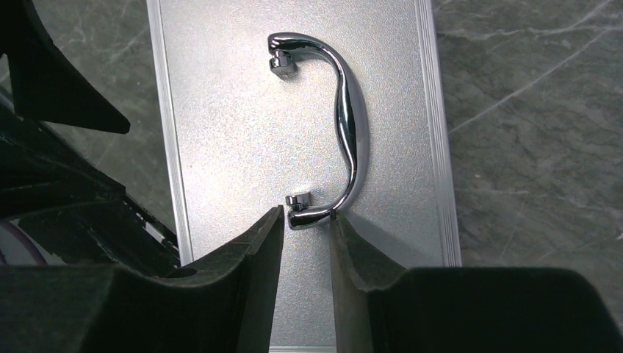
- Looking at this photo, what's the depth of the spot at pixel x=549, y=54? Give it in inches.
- Looking through the camera, the spot at pixel x=549, y=54 is about 11.1 in away.
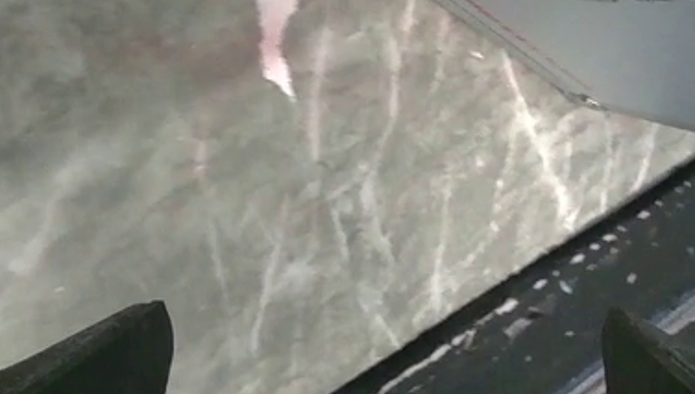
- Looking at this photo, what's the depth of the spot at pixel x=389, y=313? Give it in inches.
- Looking through the camera, the spot at pixel x=389, y=313 is about 11.1 in away.
